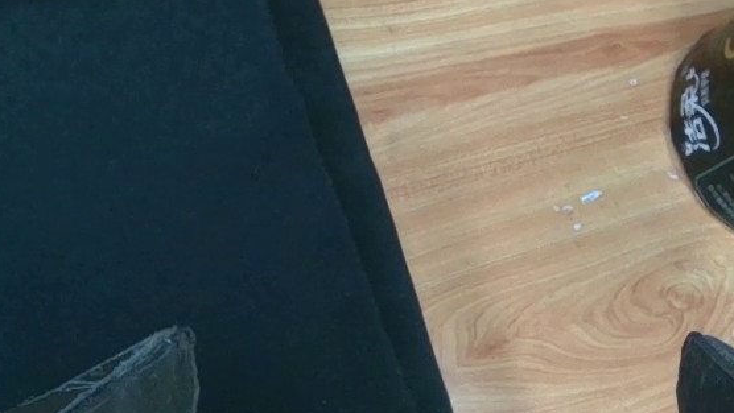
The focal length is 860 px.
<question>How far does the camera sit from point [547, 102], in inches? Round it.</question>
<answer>Around 13 in.</answer>
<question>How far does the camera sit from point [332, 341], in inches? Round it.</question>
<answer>Around 10 in.</answer>
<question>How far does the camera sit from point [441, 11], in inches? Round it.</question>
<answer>Around 13 in.</answer>
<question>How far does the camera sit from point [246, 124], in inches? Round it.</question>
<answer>Around 11 in.</answer>
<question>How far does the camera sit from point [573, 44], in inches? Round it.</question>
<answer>Around 13 in.</answer>
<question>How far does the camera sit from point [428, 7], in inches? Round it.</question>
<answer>Around 12 in.</answer>
